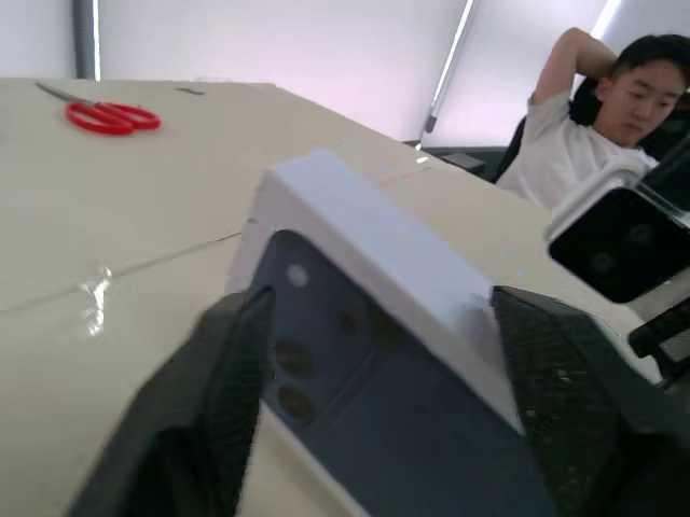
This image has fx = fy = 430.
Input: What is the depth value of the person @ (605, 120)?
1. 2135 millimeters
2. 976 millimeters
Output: 2.
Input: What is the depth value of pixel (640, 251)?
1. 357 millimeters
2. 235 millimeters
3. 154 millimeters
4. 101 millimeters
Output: 3.
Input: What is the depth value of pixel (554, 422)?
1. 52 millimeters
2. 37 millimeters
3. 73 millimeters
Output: 3.
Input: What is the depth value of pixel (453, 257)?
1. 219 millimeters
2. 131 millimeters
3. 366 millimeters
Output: 2.
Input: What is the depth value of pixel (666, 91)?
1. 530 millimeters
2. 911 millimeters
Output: 2.
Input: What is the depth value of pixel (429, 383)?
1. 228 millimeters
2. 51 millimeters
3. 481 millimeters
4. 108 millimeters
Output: 4.
